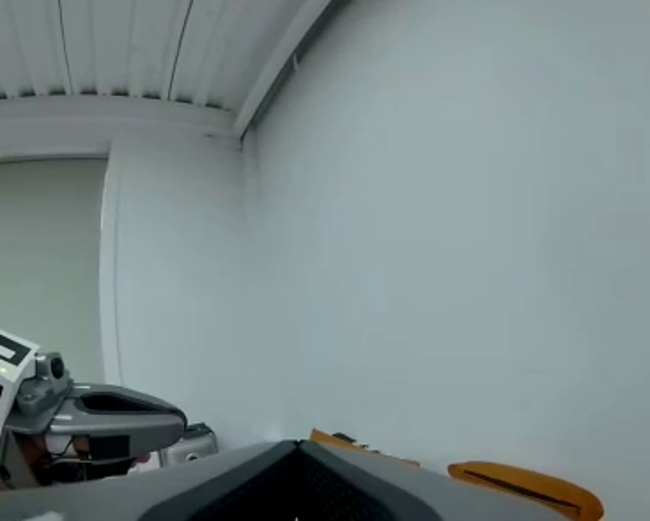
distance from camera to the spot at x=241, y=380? About 1741 mm.
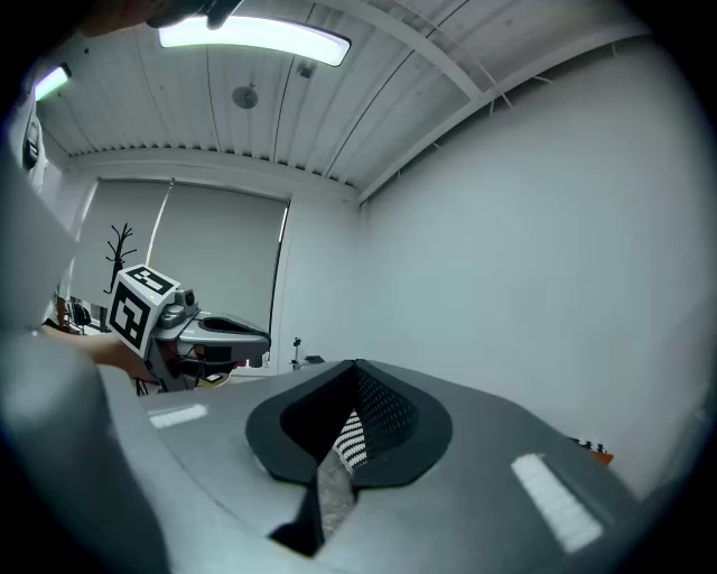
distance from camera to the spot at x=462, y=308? About 1039 mm.
